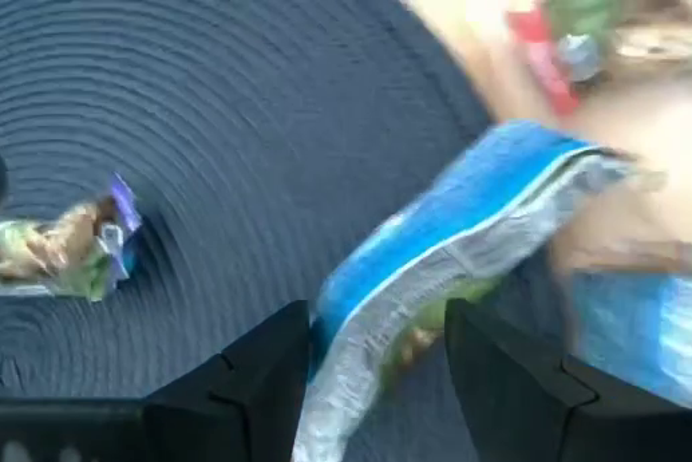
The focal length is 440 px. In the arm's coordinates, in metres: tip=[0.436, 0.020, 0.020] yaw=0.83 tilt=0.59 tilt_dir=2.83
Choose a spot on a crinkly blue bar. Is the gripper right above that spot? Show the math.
Crinkly blue bar: pixel (445, 269)
Where the gripper would land: (380, 321)
Error right in the picture ≈ 0.017 m
Error up in the picture ≈ 0.011 m
Picture right, in the arm's axes = (cos(yaw), sin(yaw)) = (cos(0.83), sin(0.83)) = (0.675, 0.738)
Picture up, in the arm's axes = (-sin(yaw), cos(yaw)) = (-0.738, 0.675)
Move = error right · picture right + error up · picture up = 0.017 · (0.675, 0.738) + 0.011 · (-0.738, 0.675) = (0.003, 0.020) m
New position = tip + move = (0.436, 0.020) + (0.003, 0.020) = (0.439, 0.040) m
Length of the move = √(0.003² + 0.020²) = 0.02022 m
Lined up (within 0.02 m)? 0.02022 ≥ 0.02, so no
